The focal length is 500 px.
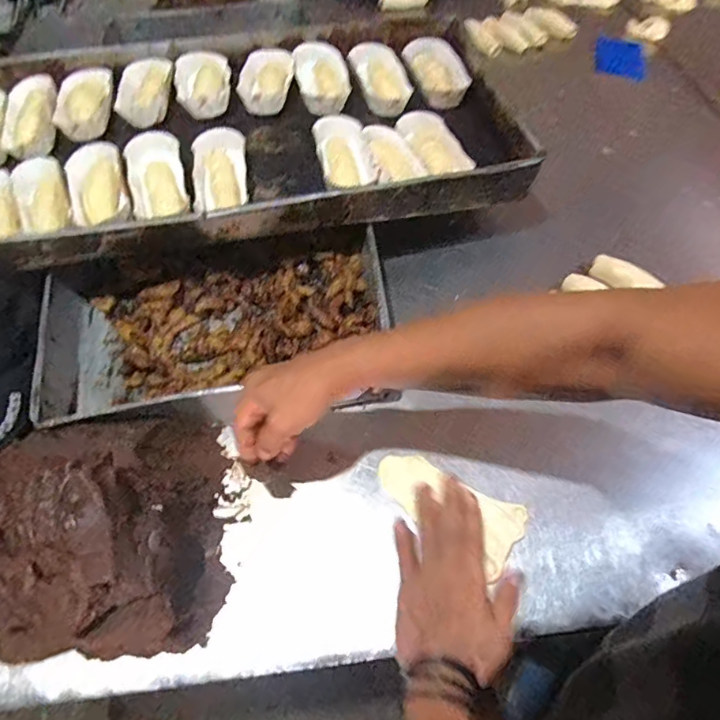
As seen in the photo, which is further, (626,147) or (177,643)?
(626,147)

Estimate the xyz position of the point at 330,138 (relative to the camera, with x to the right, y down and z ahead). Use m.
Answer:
(-0.039, -0.292, 0.658)

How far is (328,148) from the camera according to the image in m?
0.662

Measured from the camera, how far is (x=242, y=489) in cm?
50.2

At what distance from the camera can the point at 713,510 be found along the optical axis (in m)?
0.483

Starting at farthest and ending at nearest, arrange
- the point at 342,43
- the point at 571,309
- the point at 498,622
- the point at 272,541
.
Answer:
the point at 342,43 → the point at 272,541 → the point at 498,622 → the point at 571,309

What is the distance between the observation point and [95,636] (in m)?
0.394

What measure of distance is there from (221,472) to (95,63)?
2.092 feet

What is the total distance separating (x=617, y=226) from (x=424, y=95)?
39.2cm

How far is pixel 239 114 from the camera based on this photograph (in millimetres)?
702

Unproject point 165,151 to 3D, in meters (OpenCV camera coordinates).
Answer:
(-0.241, -0.259, 0.619)

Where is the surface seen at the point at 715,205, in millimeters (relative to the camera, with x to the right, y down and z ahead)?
(492, -213, 691)

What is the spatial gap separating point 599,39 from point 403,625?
42.58 inches

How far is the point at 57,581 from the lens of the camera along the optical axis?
367 mm

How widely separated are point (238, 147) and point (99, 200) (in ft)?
0.582

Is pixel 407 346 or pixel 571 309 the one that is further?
pixel 407 346

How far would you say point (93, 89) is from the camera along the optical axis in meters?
0.727

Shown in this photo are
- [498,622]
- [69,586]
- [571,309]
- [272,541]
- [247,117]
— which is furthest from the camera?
[247,117]

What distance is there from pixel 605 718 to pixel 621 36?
112.2 cm

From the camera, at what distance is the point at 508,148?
69.6 centimetres

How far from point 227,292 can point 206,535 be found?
0.962 feet

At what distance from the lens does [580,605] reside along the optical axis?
0.446 m

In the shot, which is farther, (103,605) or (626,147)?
(626,147)
